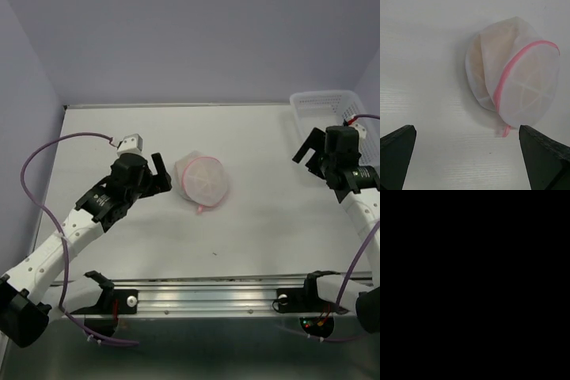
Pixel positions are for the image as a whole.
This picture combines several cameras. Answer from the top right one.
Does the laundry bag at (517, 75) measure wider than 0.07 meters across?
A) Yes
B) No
A
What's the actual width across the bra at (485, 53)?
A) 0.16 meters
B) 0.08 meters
A
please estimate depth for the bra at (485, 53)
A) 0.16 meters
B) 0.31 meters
B
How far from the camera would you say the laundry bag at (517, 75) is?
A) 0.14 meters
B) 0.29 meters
B
